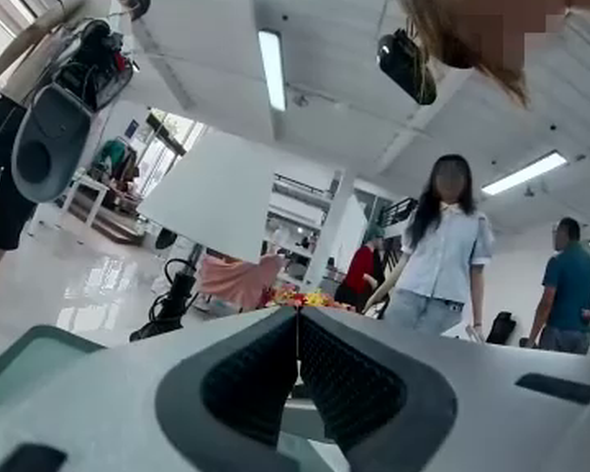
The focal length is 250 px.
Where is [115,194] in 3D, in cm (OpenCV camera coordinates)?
(-384.5, -75.6, 456.7)

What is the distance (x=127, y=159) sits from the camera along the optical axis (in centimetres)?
491.4

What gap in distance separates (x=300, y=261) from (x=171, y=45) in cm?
377.3

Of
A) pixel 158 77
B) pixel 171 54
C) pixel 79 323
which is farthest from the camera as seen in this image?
pixel 158 77

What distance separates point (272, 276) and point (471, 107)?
267.9 cm

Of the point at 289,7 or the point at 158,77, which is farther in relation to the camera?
the point at 158,77

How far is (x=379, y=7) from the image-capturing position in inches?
54.96

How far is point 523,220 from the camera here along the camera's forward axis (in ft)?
11.86

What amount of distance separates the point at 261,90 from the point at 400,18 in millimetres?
2219

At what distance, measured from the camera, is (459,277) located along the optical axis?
1.03 metres

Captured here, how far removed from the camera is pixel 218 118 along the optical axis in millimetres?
4429

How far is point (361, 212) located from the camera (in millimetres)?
6426

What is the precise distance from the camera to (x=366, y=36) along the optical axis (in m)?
1.74

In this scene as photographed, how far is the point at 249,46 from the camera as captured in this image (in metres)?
2.31

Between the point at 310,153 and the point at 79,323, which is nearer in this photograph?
the point at 79,323

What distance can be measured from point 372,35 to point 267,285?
2.53 metres

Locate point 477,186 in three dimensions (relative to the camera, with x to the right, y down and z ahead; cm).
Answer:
(291.2, -68.7, 335.6)

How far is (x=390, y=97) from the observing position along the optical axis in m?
2.42

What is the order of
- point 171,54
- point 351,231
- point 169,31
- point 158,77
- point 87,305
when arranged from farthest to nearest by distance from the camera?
point 351,231, point 158,77, point 171,54, point 169,31, point 87,305

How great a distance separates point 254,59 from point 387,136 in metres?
2.09

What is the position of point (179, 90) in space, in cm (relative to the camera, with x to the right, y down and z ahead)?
(-213.5, -256.4, 373.3)

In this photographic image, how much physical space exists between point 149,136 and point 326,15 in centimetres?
539.3

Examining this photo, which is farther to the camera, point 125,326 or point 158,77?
point 158,77
